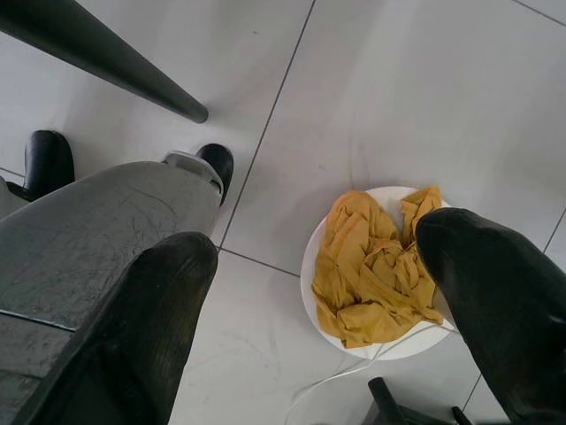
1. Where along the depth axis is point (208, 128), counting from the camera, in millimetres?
591 mm
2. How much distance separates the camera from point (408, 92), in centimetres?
61.0 cm
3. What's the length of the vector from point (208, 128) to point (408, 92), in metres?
0.346 m
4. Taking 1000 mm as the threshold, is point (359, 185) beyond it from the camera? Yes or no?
No
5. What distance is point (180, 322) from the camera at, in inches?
3.0 in
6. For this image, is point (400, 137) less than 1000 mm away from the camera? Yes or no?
Yes
